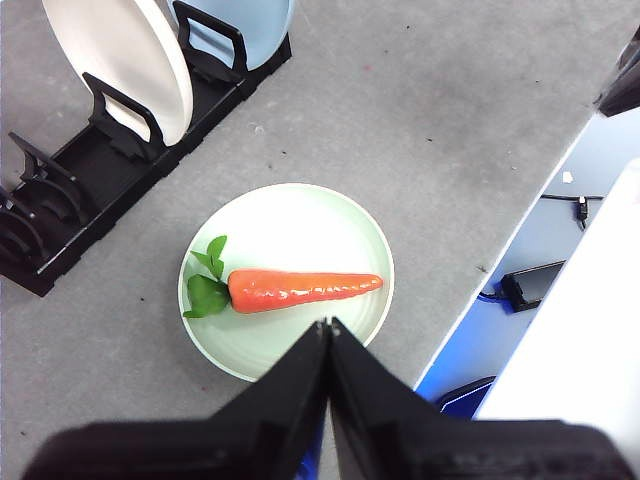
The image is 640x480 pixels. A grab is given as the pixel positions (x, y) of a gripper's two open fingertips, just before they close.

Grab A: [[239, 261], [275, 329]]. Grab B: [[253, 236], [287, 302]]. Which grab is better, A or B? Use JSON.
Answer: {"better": "A", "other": "too_narrow"}

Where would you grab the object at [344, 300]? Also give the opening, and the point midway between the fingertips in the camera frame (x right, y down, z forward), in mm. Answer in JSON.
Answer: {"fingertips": [[278, 255], [311, 323]], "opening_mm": 76, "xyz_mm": [-31, 45, 428]}

